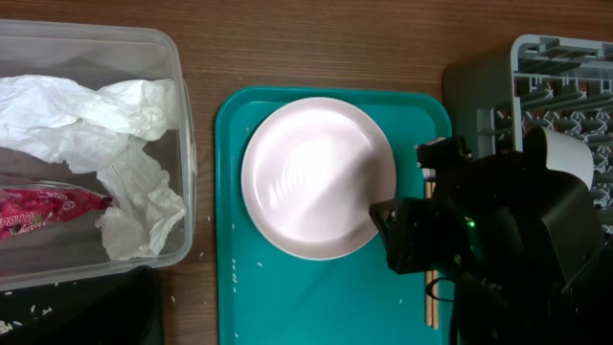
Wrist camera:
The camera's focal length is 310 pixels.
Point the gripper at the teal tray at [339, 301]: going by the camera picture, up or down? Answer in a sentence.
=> For pointing at the teal tray, the required shift in the wrist image is down.
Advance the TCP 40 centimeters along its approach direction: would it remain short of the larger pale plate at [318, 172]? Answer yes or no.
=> no
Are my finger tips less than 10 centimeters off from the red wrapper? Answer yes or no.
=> no
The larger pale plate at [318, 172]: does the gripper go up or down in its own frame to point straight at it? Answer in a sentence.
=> For pointing at the larger pale plate at [318, 172], the required vertical shift in the gripper's own frame is down.
